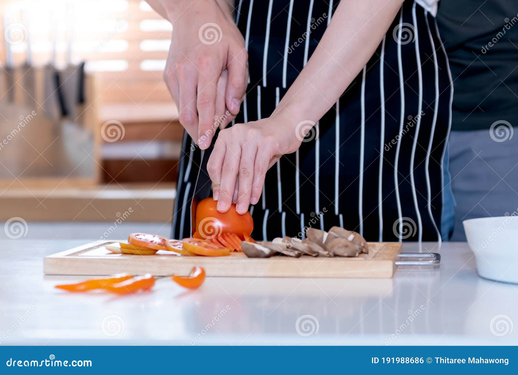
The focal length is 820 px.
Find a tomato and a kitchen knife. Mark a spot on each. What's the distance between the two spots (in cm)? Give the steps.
Tomato: at (220, 221), depth ~ 91.0 cm
Kitchen knife: at (202, 183), depth ~ 95.4 cm
Difference across the image ~ 4.8 cm
Depth difference = 95.4 - 91.0 = 4.4 cm
Straight-line distance = sqrt(difference across the image**2 + depth difference**2) = sqrt(4.8**2 + 4.4**2) = 6.5 cm
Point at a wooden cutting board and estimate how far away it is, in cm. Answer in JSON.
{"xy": [221, 264], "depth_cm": 80.4}
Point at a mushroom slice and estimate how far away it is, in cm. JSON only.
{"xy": [351, 237], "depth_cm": 84.4}
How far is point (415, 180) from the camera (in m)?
1.09
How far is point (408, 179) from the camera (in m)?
1.09
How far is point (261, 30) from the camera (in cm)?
111.3
